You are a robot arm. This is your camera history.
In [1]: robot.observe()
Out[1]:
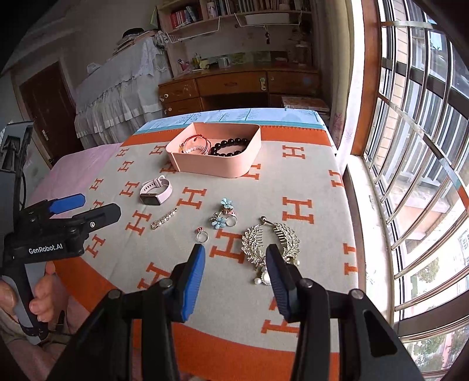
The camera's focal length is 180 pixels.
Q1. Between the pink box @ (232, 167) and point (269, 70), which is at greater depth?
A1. Point (269, 70)

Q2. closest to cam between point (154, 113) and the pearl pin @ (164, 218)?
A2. The pearl pin @ (164, 218)

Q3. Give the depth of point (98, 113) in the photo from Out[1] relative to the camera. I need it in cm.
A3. Around 128.8 centimeters

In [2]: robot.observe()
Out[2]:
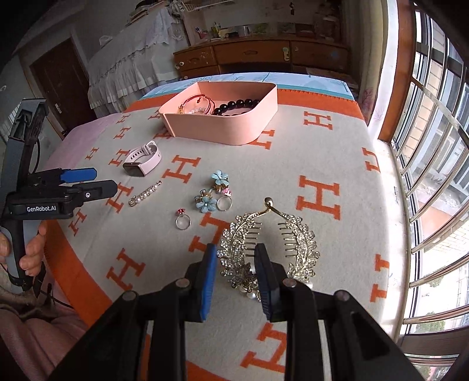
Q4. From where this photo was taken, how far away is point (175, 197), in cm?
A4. Around 20.3 centimeters

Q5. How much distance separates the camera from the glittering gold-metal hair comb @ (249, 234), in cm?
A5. Around 14.4 centimeters

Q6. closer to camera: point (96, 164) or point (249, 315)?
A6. Point (249, 315)

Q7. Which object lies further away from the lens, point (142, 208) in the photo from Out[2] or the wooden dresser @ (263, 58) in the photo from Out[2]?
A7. The wooden dresser @ (263, 58) in the photo from Out[2]

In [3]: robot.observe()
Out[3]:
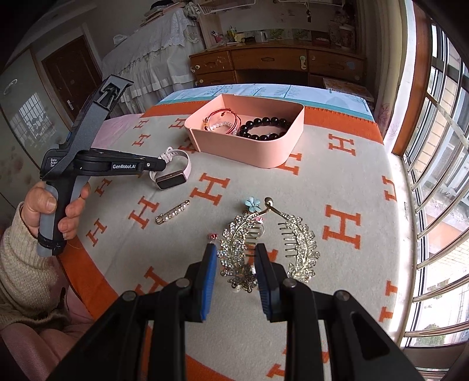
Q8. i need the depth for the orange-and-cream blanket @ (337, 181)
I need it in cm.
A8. Around 20.5 centimeters

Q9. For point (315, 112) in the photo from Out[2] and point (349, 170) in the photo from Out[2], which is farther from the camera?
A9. Point (315, 112) in the photo from Out[2]

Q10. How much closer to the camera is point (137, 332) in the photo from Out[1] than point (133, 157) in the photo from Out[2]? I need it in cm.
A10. 9.9 centimeters

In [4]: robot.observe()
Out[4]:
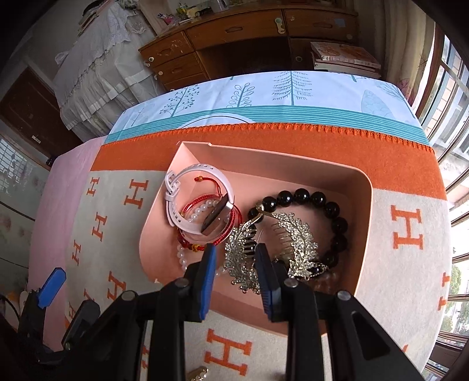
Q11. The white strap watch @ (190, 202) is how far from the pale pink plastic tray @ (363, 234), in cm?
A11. Around 16.3 centimeters

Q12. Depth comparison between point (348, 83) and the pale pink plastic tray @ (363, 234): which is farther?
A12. Point (348, 83)

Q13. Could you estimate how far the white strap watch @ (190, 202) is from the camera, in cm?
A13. Around 18.7 centimeters

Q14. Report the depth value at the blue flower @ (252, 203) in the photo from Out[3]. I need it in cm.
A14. Around 19.6 centimeters

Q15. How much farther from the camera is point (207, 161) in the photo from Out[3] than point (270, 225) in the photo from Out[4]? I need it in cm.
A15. 11.9 centimeters

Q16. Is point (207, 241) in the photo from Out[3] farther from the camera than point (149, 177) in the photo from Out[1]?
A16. No

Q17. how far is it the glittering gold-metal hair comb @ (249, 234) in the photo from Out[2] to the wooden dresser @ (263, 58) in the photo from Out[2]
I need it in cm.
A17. Around 113.4 centimeters

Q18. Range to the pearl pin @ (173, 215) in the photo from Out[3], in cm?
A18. Around 22.3 centimeters

